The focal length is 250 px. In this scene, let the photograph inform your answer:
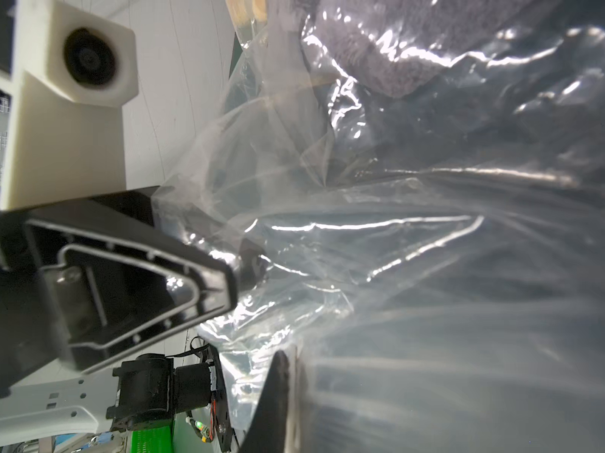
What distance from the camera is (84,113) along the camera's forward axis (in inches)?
4.13

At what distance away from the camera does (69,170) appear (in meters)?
0.097

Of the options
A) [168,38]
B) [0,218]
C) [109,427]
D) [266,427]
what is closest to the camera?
[266,427]

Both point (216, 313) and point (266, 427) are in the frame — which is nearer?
point (266, 427)

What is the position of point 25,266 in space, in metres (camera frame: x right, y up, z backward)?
(-0.106, -0.014, -0.091)

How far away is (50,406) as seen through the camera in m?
0.280

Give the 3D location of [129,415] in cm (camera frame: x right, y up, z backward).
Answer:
(-23.0, -23.4, -32.4)

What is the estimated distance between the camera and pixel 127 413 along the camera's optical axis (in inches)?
12.74

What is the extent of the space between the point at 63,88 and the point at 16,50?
0.074 feet

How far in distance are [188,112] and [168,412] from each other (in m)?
0.567

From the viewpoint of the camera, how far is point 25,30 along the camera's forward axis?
8.8 cm

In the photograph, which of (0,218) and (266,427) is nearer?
(266,427)

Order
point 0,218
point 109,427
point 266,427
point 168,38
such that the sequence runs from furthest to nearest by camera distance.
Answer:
point 168,38 > point 109,427 > point 0,218 > point 266,427

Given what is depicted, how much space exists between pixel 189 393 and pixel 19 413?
7.63 inches

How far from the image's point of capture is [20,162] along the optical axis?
0.081 meters

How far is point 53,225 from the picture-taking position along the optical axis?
0.086m

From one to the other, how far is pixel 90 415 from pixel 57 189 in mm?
346

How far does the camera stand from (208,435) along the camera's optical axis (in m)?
0.408

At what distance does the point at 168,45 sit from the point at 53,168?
0.616 meters

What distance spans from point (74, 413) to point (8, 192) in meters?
0.353

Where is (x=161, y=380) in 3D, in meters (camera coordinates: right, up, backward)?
(-0.211, -0.214, -0.366)

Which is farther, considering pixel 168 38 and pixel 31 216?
pixel 168 38

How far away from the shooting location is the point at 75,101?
0.315ft
